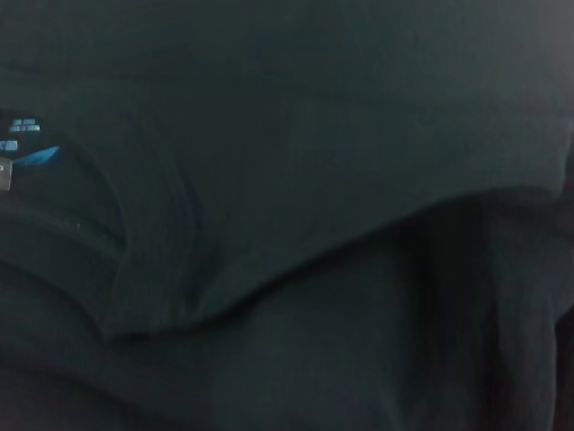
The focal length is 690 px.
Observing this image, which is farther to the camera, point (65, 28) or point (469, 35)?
point (65, 28)

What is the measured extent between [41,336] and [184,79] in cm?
12.4

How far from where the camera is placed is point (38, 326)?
271 mm

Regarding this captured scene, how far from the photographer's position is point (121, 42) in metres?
0.323

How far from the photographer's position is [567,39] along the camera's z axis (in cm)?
25.2

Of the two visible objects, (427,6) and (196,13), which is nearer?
(427,6)

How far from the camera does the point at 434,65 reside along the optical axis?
265 mm

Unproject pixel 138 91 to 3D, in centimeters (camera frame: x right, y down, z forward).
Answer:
(-6.8, -5.6, 31.1)

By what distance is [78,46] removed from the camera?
33.2cm

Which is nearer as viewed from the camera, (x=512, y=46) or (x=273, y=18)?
(x=512, y=46)

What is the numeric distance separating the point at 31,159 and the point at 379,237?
0.162 m

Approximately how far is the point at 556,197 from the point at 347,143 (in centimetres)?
7.8

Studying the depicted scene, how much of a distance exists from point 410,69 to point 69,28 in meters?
0.172

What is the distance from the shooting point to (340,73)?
0.279 meters

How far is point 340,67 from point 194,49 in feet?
0.229

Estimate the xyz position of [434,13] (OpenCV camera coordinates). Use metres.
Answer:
(0.058, -0.079, 0.271)

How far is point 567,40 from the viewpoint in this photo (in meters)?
0.251

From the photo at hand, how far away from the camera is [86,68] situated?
12.89 inches

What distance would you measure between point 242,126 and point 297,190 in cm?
4.1

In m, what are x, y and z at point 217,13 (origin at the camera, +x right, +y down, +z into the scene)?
(-0.031, -0.091, 0.309)

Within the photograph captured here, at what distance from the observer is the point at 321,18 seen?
289 mm
